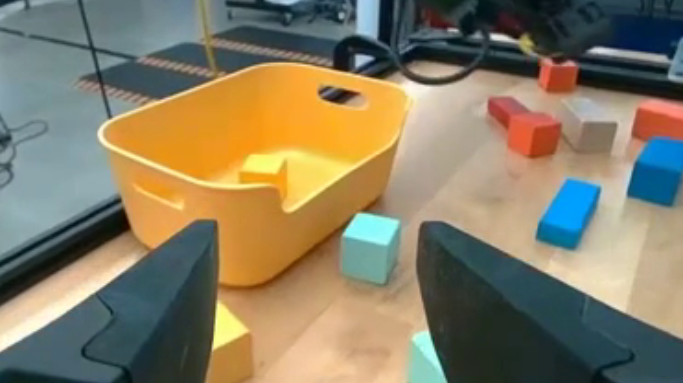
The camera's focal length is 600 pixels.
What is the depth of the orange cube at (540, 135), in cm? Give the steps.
True size ≈ 4.2 cm
Edge pixels: (509, 135), (560, 135)
Size in pixels = 560 - 509 = 51 px
Distance = focal length · true size / size in pixels = 600 · 4.2 / 51 = 49.4 cm
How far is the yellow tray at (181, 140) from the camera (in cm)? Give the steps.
True size ≈ 21.0 cm
Edge pixels: (129, 221), (404, 121)
Size in pixels = √((404 - 129)² + (221 - 121)²) = 293 px
Distance = focal length · true size / size in pixels = 600 · 21.0 / 293 = 43.0 cm
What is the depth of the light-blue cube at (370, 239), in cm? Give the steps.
True size ≈ 3.9 cm
Edge pixels: (362, 279), (376, 216)
Size in pixels = √((376 - 362)² + (279 - 216)²) = 65 px
Distance = focal length · true size / size in pixels = 600 · 3.9 / 65 = 36.0 cm
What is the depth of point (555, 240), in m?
0.393
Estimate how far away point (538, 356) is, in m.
0.069
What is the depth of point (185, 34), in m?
4.436
